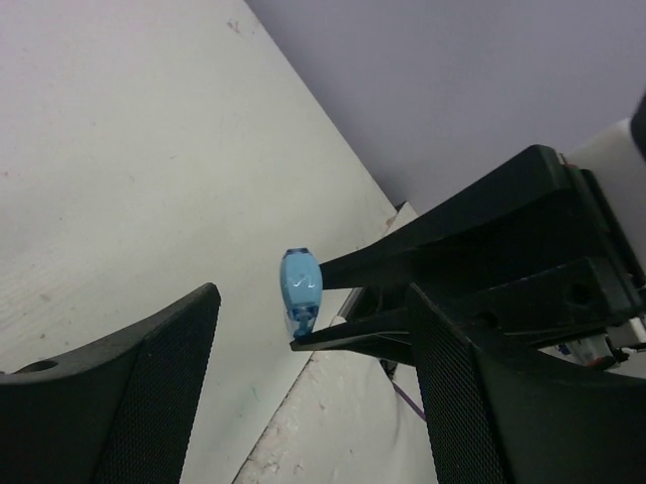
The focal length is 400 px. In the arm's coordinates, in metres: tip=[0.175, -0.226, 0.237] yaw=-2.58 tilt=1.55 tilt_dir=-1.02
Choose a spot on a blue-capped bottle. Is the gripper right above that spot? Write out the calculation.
Blue-capped bottle: pixel (301, 279)
Where the gripper would land: (92, 431)
Error right in the image: about -0.002 m
Error up in the image: about 0.013 m
Image right, in the arm's axes = (cos(yaw), sin(yaw)) = (cos(-2.58), sin(-2.58)) = (-0.846, -0.533)
Image up, in the arm's axes = (-sin(yaw), cos(yaw)) = (0.533, -0.846)
Move = error right * image right + error up * image up = -0.002 * (-0.846, -0.533) + 0.013 * (0.533, -0.846) = (0.009, -0.010) m
New position = tip + move = (0.175, -0.226) + (0.009, -0.010) = (0.184, -0.236) m
Distance to move = sqrt(0.009^2 + (-0.010)^2) = 0.013 m
Lined up (within 0.02 m)? 0.013 < 0.02, so yes
